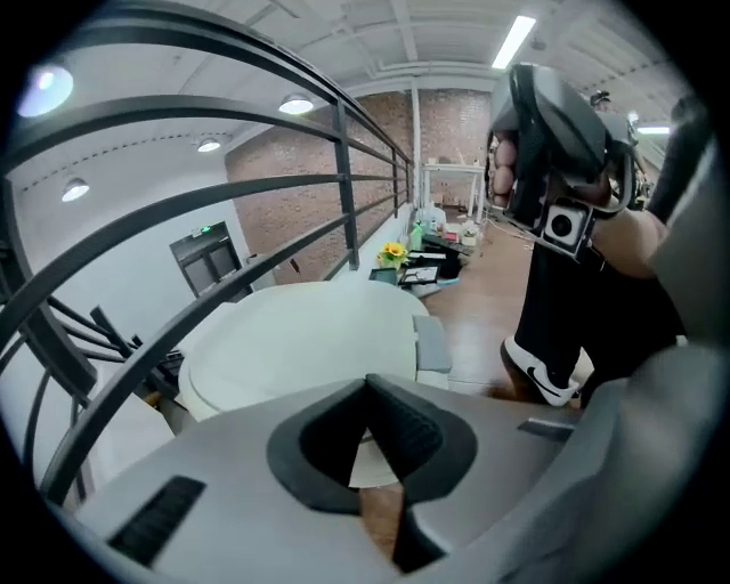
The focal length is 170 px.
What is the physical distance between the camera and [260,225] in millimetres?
4939

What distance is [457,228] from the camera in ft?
5.664

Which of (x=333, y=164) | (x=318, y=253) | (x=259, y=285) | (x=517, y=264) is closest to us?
(x=517, y=264)

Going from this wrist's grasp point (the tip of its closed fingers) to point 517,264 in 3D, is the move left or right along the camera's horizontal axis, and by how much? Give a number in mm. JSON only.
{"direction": "right", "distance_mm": 1234}

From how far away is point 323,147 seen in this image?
11.085ft

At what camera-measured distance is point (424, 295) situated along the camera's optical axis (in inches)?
37.27

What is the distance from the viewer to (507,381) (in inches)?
17.93

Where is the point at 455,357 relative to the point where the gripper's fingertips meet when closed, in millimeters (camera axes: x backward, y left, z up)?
(-480, -340, -214)

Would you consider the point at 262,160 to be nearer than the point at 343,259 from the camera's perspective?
No

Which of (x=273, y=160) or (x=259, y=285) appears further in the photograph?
(x=259, y=285)

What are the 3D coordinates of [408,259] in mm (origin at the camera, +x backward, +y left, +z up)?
(-1244, -325, 212)

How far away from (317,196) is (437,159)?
3066 mm

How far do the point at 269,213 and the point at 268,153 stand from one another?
1.770 meters

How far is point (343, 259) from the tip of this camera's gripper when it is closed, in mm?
767

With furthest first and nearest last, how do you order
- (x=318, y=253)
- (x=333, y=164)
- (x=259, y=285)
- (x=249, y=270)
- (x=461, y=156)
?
(x=259, y=285), (x=318, y=253), (x=333, y=164), (x=461, y=156), (x=249, y=270)

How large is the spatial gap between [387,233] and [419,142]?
2739 millimetres

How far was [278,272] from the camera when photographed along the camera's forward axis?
5919mm

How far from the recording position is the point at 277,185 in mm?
389

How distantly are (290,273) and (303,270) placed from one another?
0.687 m

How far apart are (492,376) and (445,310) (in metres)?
0.392

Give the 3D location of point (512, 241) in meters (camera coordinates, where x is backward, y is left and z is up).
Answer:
(-1.551, -1.660, 0.527)

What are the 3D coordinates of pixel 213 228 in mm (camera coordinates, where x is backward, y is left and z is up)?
(-4234, 4763, 1873)

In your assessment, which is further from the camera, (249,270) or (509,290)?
(509,290)

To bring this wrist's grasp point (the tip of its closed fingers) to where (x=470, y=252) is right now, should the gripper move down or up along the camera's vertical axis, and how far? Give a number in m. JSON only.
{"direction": "up", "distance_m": 0.329}

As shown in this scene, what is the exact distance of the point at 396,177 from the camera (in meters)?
1.882

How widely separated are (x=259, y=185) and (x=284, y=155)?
499.2 centimetres

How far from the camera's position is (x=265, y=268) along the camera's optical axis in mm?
386
